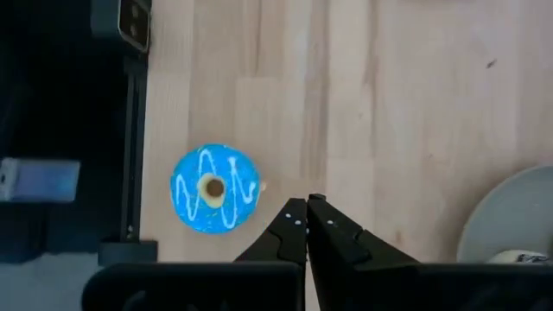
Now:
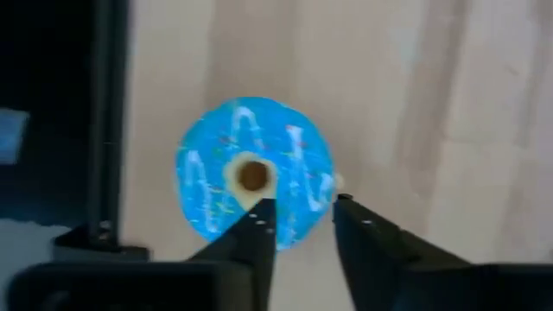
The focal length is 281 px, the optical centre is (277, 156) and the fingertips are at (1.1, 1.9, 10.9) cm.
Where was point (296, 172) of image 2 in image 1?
[234, 182]
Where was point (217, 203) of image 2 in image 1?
[193, 203]
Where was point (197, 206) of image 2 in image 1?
[183, 206]
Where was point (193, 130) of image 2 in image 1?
[179, 164]
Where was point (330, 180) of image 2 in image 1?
[254, 184]
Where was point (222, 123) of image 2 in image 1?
[194, 159]
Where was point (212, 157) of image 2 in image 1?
[190, 178]
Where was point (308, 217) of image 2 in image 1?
[244, 206]
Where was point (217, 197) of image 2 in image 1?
[193, 200]
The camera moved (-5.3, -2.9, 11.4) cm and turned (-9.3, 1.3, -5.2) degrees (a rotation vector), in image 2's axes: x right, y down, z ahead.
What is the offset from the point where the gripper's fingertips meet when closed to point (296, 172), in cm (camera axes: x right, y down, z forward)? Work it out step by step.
Match in image 1: (234, 182)
Lens distortion: small
Without the rotation = (234, 182) rotated by (9.3, -1.3, 5.2) degrees = (227, 132)
Disparity in x = 227 - 296 = -69 px
Pixels from centre = 227 - 277 = -50 px
Depth = (focal length * move right - pixels from centre * move ahead) / disparity = (281 * (-5.3) - (-50) * 11.4) / (-69) = (-1489.3 - (-570)) / (-69) = -919.3 / (-69) = 13.3 cm
Right of the camera = (x - centre x) * depth / focal length = (296 - 277) * 13.3 / 281 = 0.9 cm
Down from the camera = (y - centre y) * depth / focal length = (172 - 156) * 13.3 / 281 = 0.8 cm
Offset = (right, down, depth) - fingertips = (0.9, 0.8, 13.3) - (1.1, 1.9, 10.9) = (-0.2, -1.1, 2.4) cm
Is that point where the fingertips would close? no
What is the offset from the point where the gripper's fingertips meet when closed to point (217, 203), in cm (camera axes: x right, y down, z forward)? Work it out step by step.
Match in image 1: (193, 203)
Lens distortion: small
Without the rotation = (193, 203) rotated by (9.3, -1.3, 5.2) degrees = (185, 149)
Disparity in y = 149 - 203 = -54 px
Pixels from centre = 149 - 156 = -7 px
Depth = (focal length * move down - pixels from centre * move ahead) / disparity = (281 * (-2.9) - (-7) * 11.4) / (-54) = (-814.9 - (-79.8)) / (-54) = -735.1 / (-54) = 13.6 cm
Right of the camera = (x - centre x) * depth / focal length = (217 - 277) * 13.6 / 281 = -2.9 cm
Down from the camera = (y - centre y) * depth / focal length = (203 - 156) * 13.6 / 281 = 2.3 cm
Offset = (right, down, depth) - fingertips = (-2.9, 2.3, 13.6) - (1.1, 1.9, 10.9) = (-4.0, 0.4, 2.7) cm
Is that point where the fingertips would close? no
